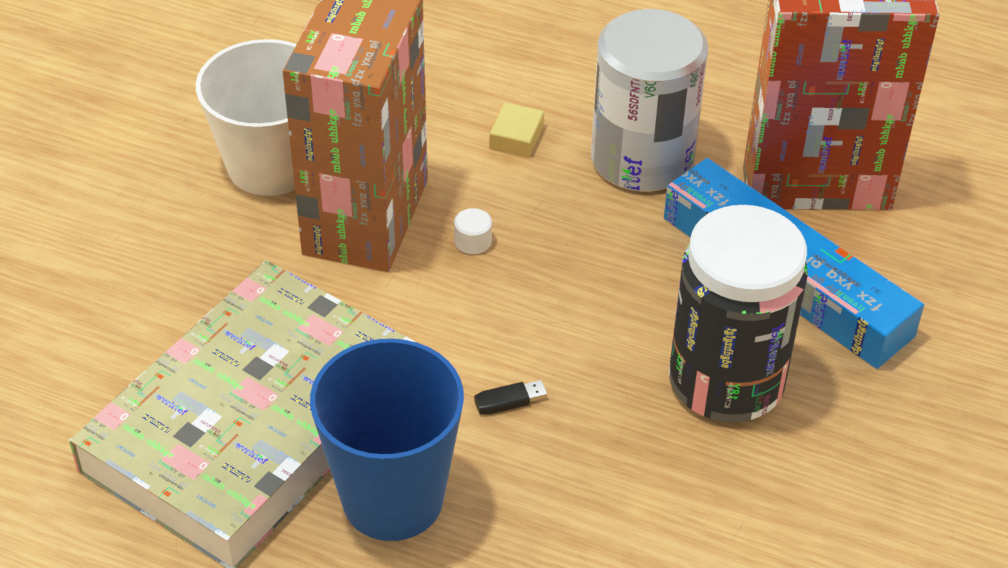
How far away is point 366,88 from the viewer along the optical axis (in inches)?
42.41

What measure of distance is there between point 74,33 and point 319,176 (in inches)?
12.79

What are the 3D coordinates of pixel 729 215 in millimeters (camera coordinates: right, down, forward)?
(134, -41, 1057)

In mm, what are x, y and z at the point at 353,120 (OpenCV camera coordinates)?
(-93, -101, 1100)

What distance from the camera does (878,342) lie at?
1.128m

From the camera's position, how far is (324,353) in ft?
3.624

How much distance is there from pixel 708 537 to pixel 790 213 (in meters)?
0.250

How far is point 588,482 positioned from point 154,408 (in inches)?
10.50

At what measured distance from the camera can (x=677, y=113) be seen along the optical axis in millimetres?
1197

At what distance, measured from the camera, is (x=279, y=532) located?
1.053 m

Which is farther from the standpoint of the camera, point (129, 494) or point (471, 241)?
point (471, 241)

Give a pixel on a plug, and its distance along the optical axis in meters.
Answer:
[509, 397], 1.114 meters

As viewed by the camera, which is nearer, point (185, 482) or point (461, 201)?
point (185, 482)

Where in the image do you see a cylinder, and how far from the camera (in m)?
[472,231], 1.194 m

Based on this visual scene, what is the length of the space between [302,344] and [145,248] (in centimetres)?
16.6

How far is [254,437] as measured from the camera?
3.477ft

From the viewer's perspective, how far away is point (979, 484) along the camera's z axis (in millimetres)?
1083

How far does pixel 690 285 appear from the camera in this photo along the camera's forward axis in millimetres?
1046

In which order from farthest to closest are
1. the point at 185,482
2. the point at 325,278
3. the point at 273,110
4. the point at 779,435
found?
1. the point at 273,110
2. the point at 325,278
3. the point at 779,435
4. the point at 185,482
